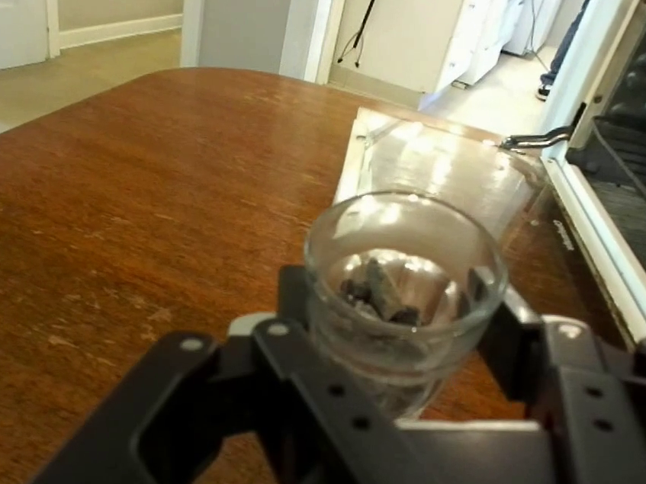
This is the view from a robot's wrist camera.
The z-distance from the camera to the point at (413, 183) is 447 mm.
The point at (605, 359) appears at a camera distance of 124 mm.
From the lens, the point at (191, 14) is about 2187 mm away.
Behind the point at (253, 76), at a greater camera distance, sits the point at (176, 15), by 2885 mm.
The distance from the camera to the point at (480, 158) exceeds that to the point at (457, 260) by 349 mm.
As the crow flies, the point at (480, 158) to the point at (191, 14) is 1984 mm.
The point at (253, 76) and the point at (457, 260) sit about 514 mm from each other.
